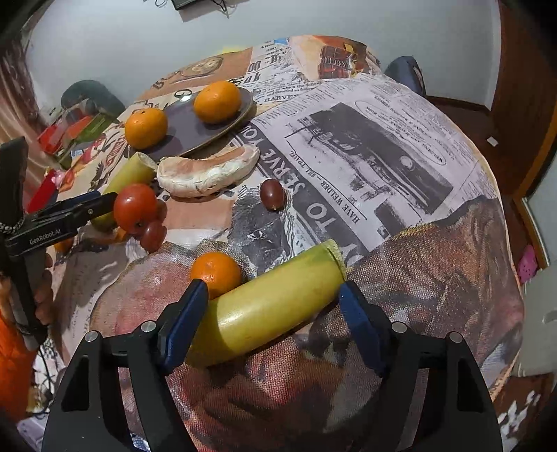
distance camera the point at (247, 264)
15.2 centimeters
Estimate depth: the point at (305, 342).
11.4 centimeters
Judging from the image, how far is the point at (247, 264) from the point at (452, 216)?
17.1 centimeters
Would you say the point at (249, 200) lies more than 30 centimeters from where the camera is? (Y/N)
N
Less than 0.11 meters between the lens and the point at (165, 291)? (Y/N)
N
